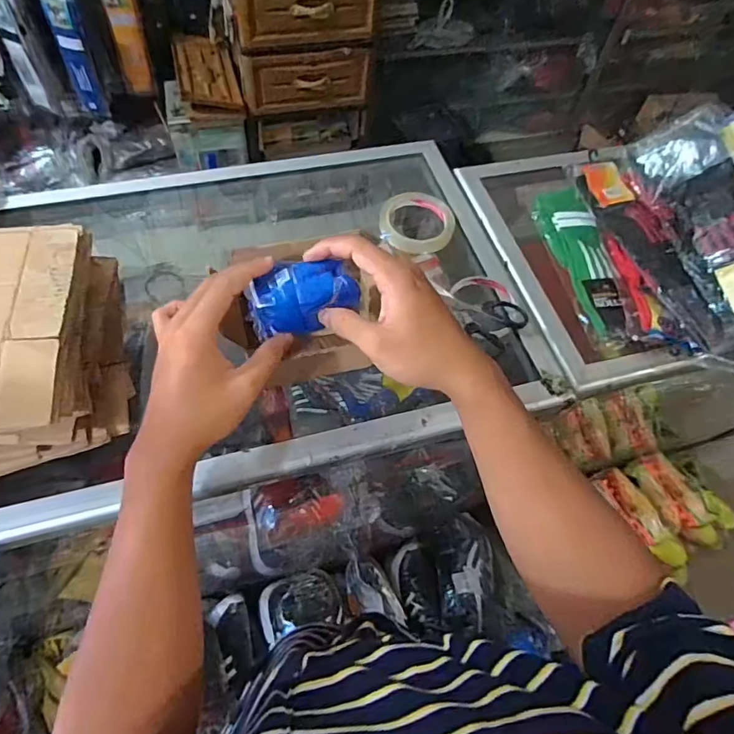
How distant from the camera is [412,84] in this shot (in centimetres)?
175.5

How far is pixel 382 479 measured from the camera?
1.235 meters

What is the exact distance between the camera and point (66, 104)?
65.95 inches

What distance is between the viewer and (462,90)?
73.94 inches

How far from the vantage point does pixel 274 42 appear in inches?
53.51

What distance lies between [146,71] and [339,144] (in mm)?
699

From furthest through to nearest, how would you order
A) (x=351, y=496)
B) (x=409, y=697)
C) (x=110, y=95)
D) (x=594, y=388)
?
(x=110, y=95) > (x=351, y=496) > (x=594, y=388) > (x=409, y=697)

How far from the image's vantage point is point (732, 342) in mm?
584

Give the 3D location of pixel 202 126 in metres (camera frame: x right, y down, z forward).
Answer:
(-0.549, -0.799, 1.575)

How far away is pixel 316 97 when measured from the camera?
152.2 centimetres

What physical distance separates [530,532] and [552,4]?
6.670ft

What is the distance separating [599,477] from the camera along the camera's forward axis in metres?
1.376

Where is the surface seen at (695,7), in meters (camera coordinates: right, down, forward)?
(1.224, -1.344, 1.831)

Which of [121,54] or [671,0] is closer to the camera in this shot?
[121,54]

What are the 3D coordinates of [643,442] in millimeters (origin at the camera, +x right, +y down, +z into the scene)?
(748, 201, 1400)

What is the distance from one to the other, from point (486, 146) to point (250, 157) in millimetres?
949

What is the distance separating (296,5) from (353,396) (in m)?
1.264

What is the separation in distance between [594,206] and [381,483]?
803 millimetres

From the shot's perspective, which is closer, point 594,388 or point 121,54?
point 594,388

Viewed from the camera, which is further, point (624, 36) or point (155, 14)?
point (624, 36)

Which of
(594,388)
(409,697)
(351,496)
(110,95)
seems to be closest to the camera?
(409,697)

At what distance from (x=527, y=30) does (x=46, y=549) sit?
2182 millimetres

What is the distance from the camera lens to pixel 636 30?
1.875 meters
